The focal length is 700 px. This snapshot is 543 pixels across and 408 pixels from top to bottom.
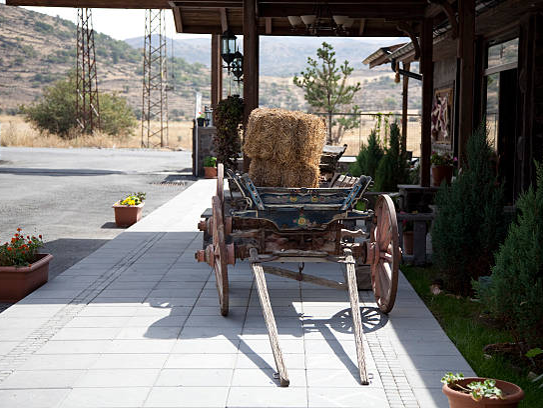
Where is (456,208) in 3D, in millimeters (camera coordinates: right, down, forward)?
(1800, 44, 6781)

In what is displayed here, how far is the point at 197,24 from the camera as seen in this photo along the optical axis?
40.7 feet

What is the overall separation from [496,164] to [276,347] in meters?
6.70

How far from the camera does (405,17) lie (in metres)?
10.1

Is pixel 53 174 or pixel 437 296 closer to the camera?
pixel 437 296

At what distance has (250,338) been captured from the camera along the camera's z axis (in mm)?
5562

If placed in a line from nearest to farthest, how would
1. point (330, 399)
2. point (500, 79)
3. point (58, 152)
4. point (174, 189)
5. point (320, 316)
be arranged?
1. point (330, 399)
2. point (320, 316)
3. point (500, 79)
4. point (174, 189)
5. point (58, 152)

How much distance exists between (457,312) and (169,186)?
42.0 ft

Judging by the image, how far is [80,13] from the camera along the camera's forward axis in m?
46.5

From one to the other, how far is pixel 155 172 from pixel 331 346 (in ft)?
58.1

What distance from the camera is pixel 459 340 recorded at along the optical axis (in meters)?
5.56

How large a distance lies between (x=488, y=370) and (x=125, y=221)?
8.14 meters

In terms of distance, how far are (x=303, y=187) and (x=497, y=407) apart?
382 centimetres

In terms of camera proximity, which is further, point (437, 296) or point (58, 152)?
point (58, 152)

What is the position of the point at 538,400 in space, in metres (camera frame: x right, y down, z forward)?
(1.66, 1.22, 4.33)

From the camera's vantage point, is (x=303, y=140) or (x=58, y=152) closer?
(x=303, y=140)

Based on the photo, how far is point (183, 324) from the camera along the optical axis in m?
5.94

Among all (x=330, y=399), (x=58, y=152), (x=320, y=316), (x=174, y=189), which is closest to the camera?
(x=330, y=399)

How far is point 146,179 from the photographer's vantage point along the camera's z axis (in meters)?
20.1

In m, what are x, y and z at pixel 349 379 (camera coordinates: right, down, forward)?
(0.52, 1.16, 4.65)

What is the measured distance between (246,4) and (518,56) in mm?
3902

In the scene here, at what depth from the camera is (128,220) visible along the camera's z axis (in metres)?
11.9

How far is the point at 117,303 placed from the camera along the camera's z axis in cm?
661
